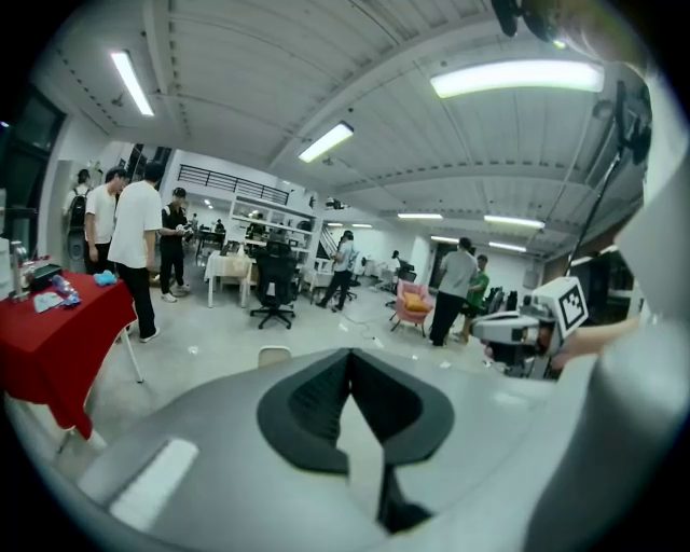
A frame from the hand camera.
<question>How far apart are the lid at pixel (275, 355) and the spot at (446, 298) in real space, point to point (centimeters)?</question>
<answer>238.4 cm.</answer>
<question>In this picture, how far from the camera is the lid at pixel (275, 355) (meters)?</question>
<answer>0.772 m.</answer>
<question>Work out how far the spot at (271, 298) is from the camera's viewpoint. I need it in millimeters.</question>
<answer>1892 mm.</answer>
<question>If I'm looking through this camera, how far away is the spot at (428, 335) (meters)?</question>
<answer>2.709 m.</answer>
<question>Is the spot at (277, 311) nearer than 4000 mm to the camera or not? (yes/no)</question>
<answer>Yes.</answer>
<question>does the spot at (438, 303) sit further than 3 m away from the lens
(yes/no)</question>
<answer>No.</answer>
